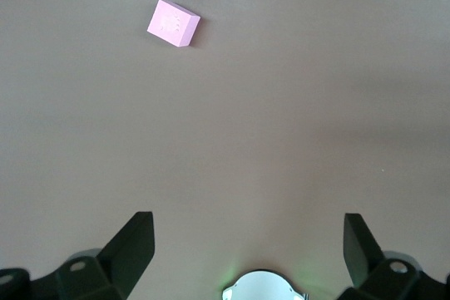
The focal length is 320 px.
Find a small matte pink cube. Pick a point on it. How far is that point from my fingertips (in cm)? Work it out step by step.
Where the fingertips would meet: pixel (248, 231), depth ≈ 16.4 cm
Small matte pink cube: pixel (172, 23), depth ≈ 55.8 cm
Ahead = object depth - fingertip depth = 55.8 - 16.4 = 39.4 cm
Right of the fingertips ≈ -15.7 cm
Down from the fingertips ≈ -21.2 cm
Distance = √(ahead² + right² + down²) = √(39.4² + (-15.7)² + (-21.2)²) = 47.4 cm
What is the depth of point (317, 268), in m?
0.719
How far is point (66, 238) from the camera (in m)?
0.753
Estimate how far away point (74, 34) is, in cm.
63.6
